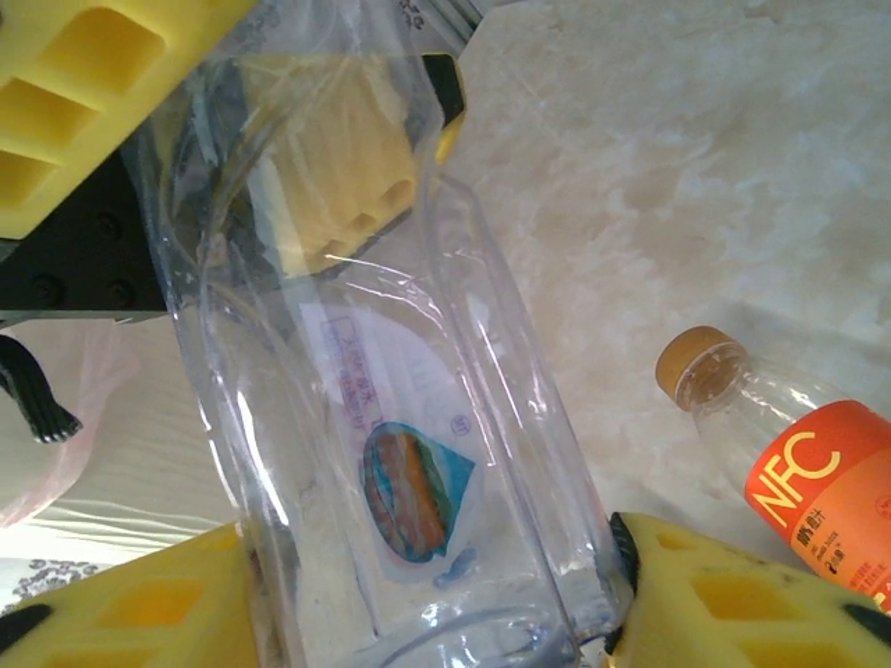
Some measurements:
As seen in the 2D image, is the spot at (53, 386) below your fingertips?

no

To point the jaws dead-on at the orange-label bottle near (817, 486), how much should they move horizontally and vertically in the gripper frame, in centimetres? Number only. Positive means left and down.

-12.8, 5.4

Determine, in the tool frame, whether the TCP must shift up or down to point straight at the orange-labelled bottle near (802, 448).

down

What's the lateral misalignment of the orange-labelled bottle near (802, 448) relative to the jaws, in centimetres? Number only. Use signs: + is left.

-12.7

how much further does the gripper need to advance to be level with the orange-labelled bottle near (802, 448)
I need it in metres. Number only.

0.089

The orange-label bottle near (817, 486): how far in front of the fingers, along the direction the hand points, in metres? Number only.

0.077

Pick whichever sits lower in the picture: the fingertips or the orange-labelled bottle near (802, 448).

the fingertips

